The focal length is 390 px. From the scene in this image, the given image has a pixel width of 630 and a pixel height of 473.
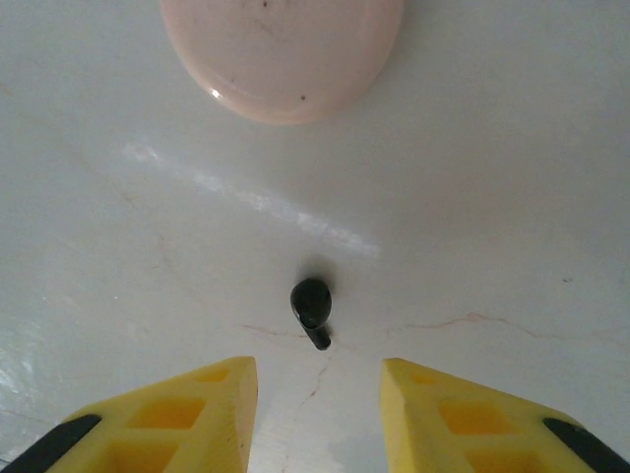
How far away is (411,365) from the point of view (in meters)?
0.085

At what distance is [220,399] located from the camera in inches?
2.71

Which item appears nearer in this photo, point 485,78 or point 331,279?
point 485,78

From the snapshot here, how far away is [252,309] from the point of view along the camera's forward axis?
0.144 meters

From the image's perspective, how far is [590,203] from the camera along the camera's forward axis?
10.0 cm

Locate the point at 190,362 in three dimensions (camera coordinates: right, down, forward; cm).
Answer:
(-5.4, 5.5, 16.8)

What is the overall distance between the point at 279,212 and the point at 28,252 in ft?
0.348

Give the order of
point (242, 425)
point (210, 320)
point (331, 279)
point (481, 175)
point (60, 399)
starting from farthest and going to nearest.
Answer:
point (60, 399)
point (210, 320)
point (331, 279)
point (481, 175)
point (242, 425)

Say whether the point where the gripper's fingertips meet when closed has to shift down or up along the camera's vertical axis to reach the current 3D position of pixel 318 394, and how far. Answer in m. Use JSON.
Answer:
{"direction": "down", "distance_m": 0.034}

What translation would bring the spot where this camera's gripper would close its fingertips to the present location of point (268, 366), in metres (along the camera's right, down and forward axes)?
(-0.020, 0.020, 0.066)

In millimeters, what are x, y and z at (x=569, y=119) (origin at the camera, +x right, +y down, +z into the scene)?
(61, -28, 91)

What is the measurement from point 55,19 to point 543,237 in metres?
0.144

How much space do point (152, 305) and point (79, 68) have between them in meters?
0.088

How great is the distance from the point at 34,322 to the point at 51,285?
31 millimetres

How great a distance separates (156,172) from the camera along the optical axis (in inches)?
4.70

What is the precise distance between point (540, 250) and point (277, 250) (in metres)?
0.079

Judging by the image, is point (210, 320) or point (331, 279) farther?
point (210, 320)

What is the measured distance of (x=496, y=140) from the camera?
96 millimetres

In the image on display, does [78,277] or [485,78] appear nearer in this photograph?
[485,78]

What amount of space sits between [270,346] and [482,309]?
8.0 cm

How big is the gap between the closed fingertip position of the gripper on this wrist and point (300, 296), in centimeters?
3.3

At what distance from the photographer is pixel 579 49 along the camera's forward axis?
83mm

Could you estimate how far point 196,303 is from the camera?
147 millimetres

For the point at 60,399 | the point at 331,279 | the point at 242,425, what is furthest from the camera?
the point at 60,399

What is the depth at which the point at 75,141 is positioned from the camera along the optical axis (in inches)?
4.65

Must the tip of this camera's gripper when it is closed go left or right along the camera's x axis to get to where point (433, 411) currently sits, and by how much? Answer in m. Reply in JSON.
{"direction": "right", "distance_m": 0.019}

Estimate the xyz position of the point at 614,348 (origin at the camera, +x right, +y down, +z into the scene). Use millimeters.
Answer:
(97, 36, 124)
